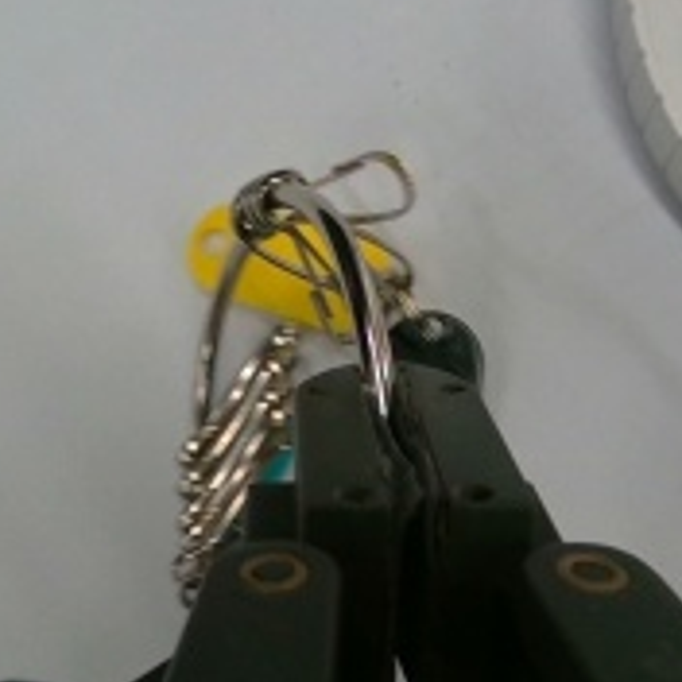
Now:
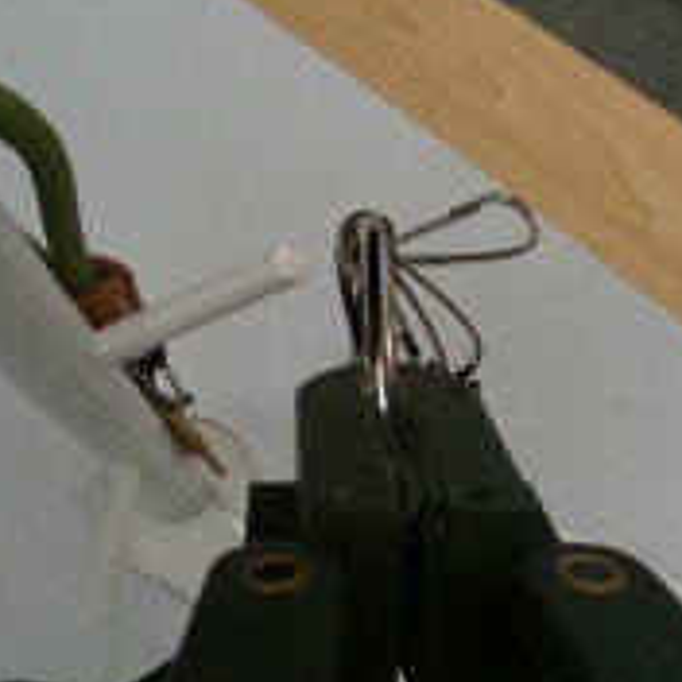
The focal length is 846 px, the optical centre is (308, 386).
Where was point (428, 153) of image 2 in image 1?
out of view
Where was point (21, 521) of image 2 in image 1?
out of view
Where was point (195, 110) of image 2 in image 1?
out of view
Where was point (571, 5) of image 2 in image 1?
out of view
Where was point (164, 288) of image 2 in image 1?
out of view
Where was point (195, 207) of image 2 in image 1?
out of view
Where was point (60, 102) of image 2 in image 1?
out of view
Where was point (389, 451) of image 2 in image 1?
on the gripper
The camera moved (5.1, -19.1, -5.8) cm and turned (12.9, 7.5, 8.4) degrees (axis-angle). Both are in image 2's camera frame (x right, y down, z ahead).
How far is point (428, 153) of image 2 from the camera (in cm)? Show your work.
Match in image 1: out of view, so can't triangulate
Depth by eye ≈ 34.2 cm
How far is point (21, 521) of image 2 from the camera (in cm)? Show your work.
Match in image 1: out of view, so can't triangulate
Depth by eye ≈ 30.3 cm
